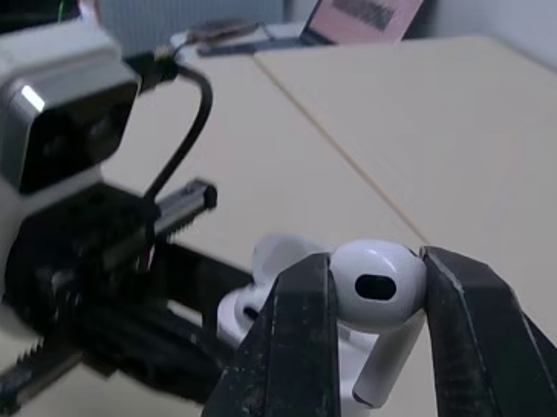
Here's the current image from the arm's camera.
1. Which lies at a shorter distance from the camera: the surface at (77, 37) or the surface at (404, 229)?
The surface at (77, 37) and the surface at (404, 229) differ in depth, and the closer of them is the surface at (77, 37).
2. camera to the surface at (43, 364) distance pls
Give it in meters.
The depth at the surface at (43, 364) is 0.177 m.
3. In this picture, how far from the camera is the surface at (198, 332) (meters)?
The depth of the surface at (198, 332) is 0.175 m.
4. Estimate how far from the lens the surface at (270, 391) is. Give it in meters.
The camera is separated from the surface at (270, 391) by 0.066 m.
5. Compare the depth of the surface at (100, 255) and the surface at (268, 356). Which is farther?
Of the surface at (100, 255) and the surface at (268, 356), the camera is farther from the surface at (100, 255).
